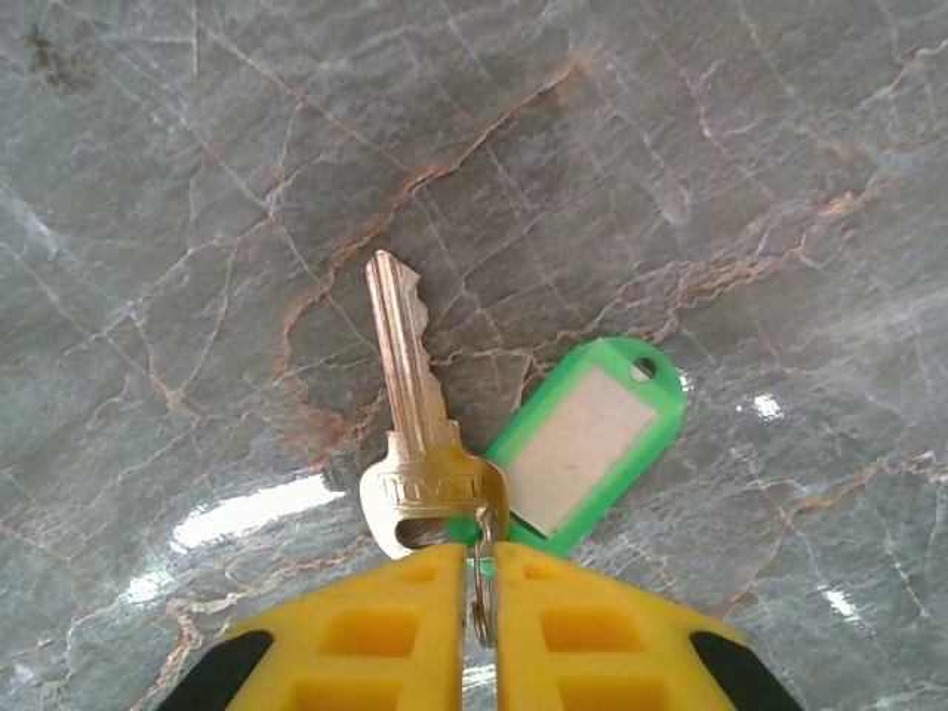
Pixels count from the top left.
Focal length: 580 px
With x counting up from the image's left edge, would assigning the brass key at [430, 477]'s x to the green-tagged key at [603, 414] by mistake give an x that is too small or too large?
too small
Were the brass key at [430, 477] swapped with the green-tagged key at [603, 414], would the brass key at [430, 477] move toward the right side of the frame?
yes
